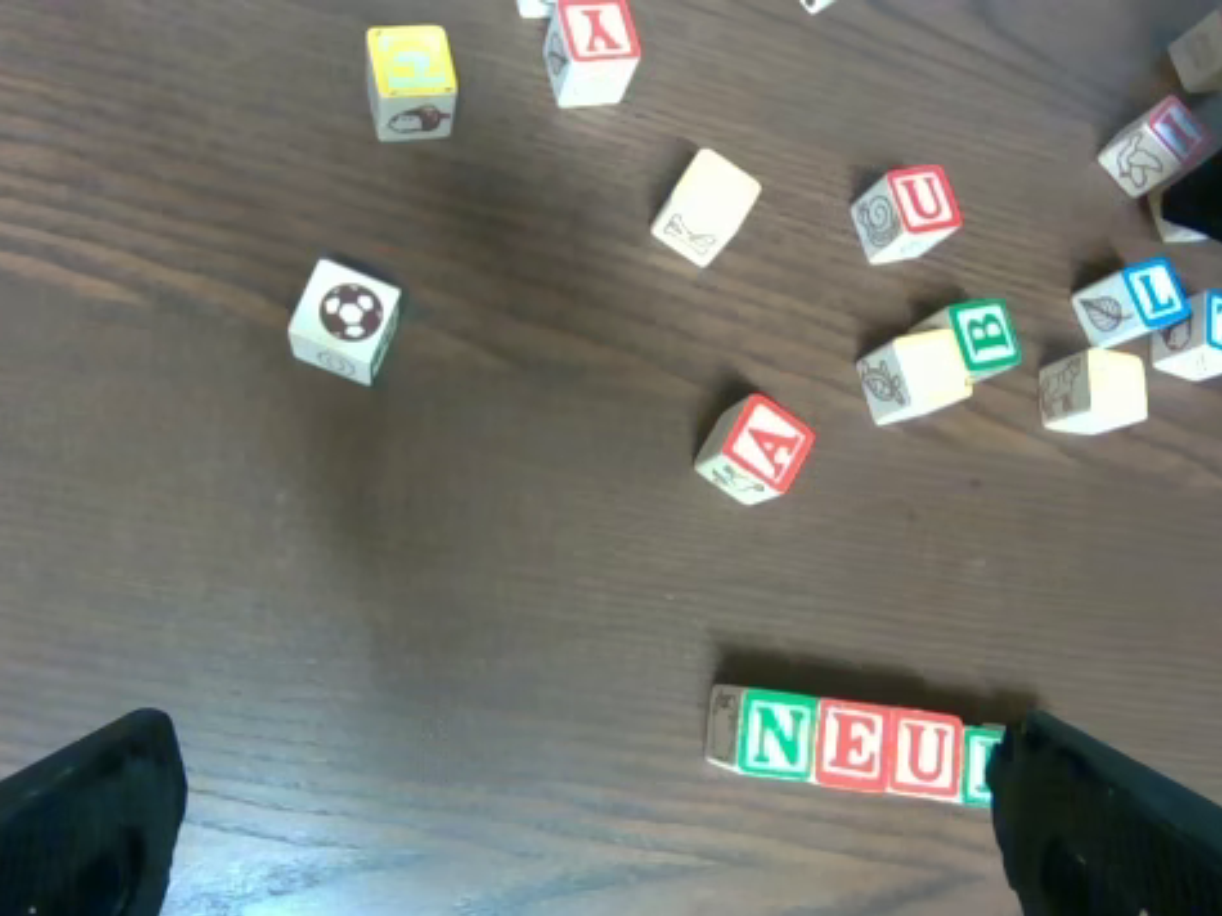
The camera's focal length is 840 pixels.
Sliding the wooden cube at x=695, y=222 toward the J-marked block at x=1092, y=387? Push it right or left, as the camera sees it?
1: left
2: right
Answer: 2
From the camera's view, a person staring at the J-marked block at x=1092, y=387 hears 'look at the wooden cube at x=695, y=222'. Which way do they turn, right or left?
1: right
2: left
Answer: 2
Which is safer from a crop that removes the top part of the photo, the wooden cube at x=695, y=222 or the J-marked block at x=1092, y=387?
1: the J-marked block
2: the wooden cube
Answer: 1
